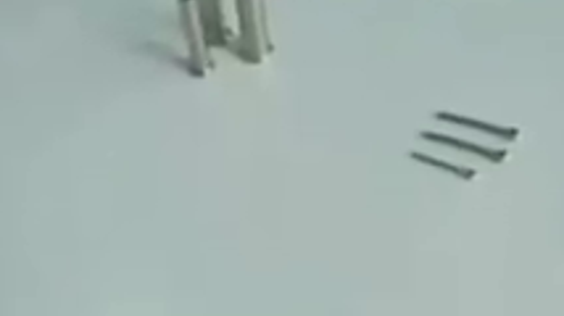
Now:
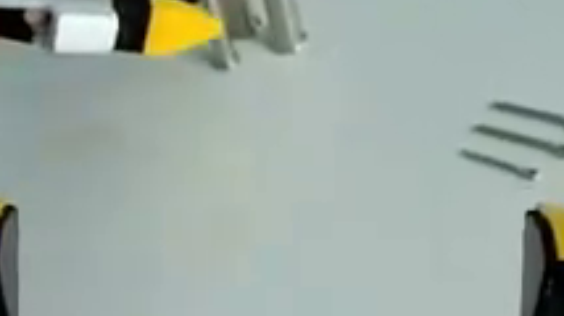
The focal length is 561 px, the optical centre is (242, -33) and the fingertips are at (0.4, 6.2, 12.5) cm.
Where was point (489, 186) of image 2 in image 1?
[435, 186]
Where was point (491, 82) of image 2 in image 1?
[435, 94]
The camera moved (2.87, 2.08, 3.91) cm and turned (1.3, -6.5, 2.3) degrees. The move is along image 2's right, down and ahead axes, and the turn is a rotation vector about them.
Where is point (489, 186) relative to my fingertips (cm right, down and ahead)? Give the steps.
Same point in image 1: (435, 186)
Lens distortion: too large to triangulate
Depth by eye ≈ 22.0 cm
Right of the camera ≈ 11.0 cm
Down from the camera ≈ 9.8 cm
Offset = (right, down, depth) - fingertips = (11.0, 9.8, 22.0) - (0.4, 6.2, 12.5) = (10.6, 3.6, 9.5) cm
Would the fingertips close on that exact spot? no
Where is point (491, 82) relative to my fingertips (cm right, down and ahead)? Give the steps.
Same point in image 1: (435, 94)
Lens distortion: too large to triangulate
Depth by eye ≈ 28.0 cm
Right of the camera ≈ 13.5 cm
Down from the camera ≈ 6.3 cm
Offset = (right, down, depth) - fingertips = (13.5, 6.3, 28.0) - (0.4, 6.2, 12.5) = (13.1, 0.1, 15.5) cm
Would the fingertips close on that exact spot? no
